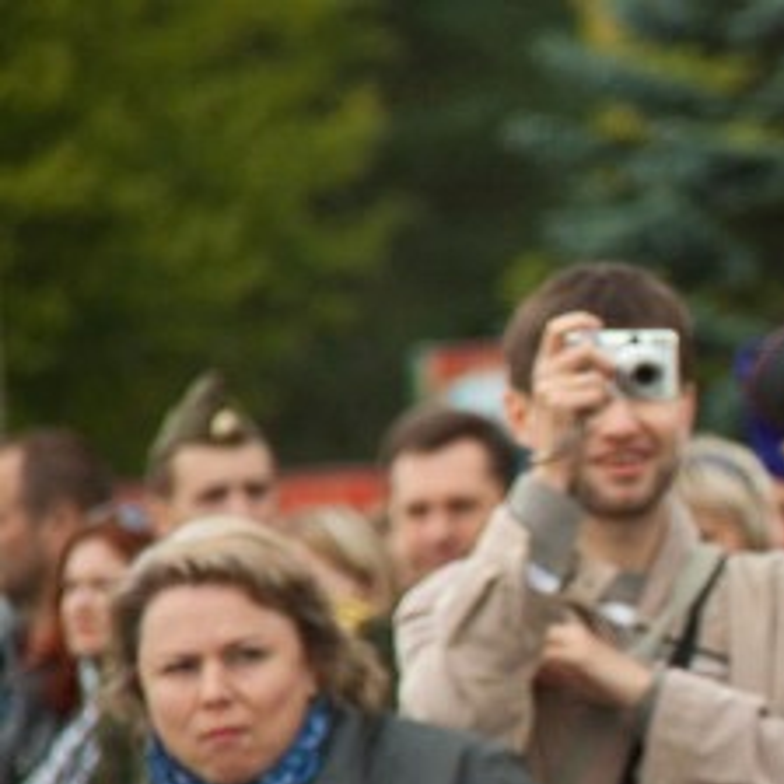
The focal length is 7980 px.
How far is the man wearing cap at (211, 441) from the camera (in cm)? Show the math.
Edges: (210, 369), (210, 514)
Physical span ≈ 33.3 cm
Span in pixels = 514 - 369 = 145 px
Depth = focal length * physical span / span in pixels = 7980 * 33.3 / 145 = 1832.6 cm
